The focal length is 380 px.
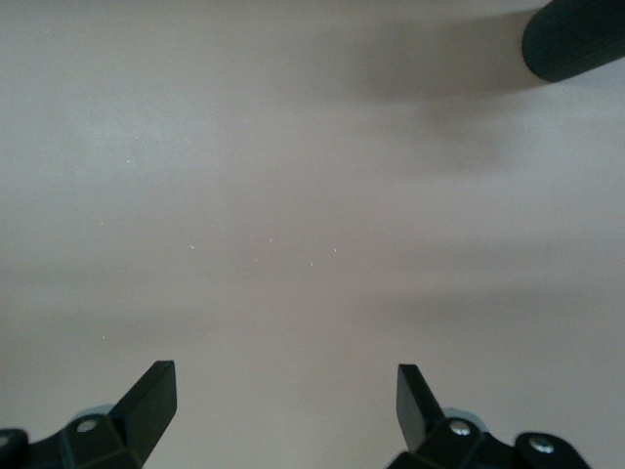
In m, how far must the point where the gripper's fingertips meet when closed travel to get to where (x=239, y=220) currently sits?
0.38

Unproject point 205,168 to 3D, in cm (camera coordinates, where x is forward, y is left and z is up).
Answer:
(51.4, 14.9, 9.2)

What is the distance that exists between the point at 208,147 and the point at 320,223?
0.18 meters

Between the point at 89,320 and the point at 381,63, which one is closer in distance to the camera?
the point at 381,63

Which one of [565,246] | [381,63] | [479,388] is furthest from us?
[479,388]

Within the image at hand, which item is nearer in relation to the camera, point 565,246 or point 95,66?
point 95,66

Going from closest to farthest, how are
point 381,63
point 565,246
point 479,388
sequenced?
point 381,63 → point 565,246 → point 479,388

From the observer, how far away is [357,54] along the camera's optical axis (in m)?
0.49

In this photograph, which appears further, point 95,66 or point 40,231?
point 40,231

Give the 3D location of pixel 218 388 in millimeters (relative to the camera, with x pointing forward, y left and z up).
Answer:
(568, 146, -230)

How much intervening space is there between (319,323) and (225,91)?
0.35 meters

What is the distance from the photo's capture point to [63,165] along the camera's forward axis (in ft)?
1.69

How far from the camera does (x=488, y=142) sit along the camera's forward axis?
0.51m

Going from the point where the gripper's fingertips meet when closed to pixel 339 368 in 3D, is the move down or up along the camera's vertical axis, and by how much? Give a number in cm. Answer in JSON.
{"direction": "down", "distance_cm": 13.8}

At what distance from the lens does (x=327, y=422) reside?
57.6 centimetres

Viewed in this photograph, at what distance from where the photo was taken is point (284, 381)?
0.56 m

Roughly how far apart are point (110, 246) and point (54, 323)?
0.495 ft

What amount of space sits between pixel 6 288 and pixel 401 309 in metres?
0.57

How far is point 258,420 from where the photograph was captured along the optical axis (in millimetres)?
576

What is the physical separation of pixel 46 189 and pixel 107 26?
0.768 feet

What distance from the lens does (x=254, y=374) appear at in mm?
564

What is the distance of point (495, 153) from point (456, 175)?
0.06m

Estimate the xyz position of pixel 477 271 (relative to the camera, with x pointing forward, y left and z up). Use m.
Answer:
(0.534, -0.230, -0.050)

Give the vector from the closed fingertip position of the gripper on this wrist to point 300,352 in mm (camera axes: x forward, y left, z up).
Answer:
(393, 11, -112)

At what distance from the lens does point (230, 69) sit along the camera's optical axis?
49.3 cm

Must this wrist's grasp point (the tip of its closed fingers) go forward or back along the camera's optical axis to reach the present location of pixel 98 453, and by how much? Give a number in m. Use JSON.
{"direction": "back", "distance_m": 0.068}

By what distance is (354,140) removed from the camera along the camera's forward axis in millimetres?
506
